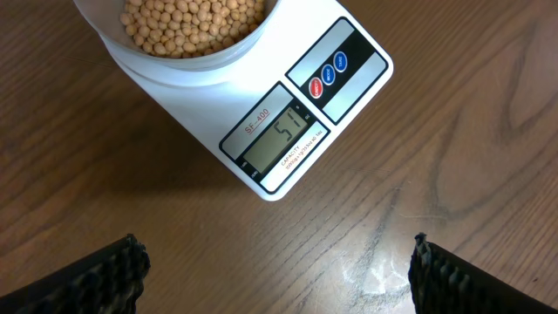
Estimate depth: the display. No need to be exact.
Around 21 cm.
How much distance separates the camera from the scale? No need to be exact.
It's 21 cm away.
To grasp the display, what opening width is needed? No need to be exact.
Somewhere near 2 cm.
